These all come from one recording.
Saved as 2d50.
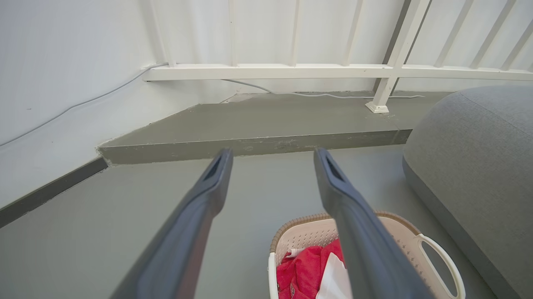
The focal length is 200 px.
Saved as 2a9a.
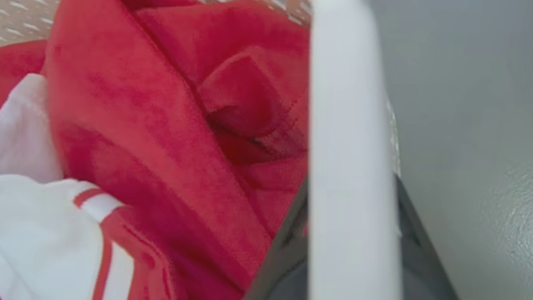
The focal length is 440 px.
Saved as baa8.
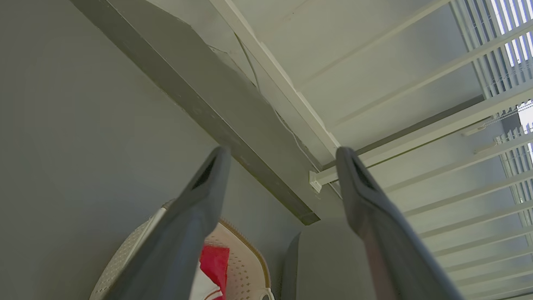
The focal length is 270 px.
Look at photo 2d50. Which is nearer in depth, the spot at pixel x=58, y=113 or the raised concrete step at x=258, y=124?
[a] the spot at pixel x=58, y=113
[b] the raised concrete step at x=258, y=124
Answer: [a]
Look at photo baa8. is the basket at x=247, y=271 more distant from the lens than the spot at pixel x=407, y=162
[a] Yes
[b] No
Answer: [b]
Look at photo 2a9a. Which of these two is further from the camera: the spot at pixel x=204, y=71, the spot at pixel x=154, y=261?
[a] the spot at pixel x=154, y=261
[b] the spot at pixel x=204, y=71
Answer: [b]
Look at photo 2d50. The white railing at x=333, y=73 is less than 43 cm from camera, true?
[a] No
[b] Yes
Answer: [a]
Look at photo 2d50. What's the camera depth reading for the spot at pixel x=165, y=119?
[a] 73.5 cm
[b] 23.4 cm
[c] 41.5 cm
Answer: [a]
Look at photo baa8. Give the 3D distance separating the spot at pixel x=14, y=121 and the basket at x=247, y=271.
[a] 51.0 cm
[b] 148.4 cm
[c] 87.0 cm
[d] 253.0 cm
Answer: [a]
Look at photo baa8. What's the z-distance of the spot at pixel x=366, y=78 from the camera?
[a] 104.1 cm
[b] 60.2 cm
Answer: [a]
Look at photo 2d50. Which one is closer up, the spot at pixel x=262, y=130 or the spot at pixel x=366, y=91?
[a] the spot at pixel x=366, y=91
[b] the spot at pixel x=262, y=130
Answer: [b]
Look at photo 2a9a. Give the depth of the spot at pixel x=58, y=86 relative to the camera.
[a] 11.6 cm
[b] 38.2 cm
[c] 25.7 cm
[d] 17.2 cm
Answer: [d]
